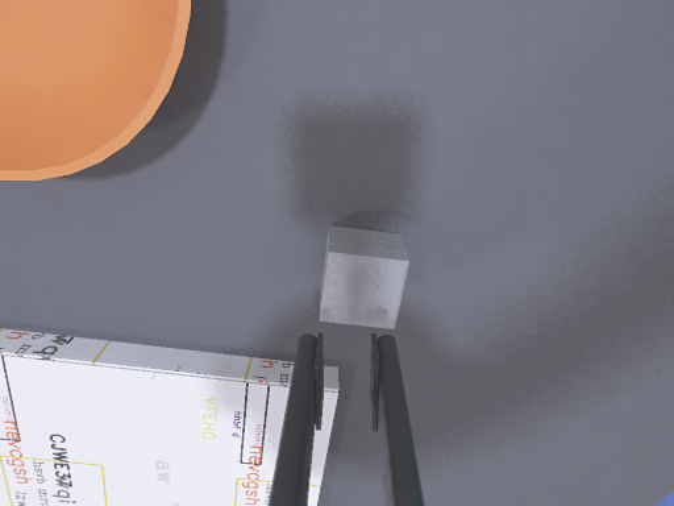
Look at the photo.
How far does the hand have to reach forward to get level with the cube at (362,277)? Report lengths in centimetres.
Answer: 2.7 centimetres
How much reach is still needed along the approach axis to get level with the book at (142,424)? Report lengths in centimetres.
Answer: 3.7 centimetres
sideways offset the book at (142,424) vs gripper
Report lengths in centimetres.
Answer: Left 8.8 centimetres
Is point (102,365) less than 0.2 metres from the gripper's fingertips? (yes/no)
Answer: Yes
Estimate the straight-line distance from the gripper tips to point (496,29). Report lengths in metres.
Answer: 0.116 metres
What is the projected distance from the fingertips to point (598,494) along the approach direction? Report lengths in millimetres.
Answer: 62 millimetres
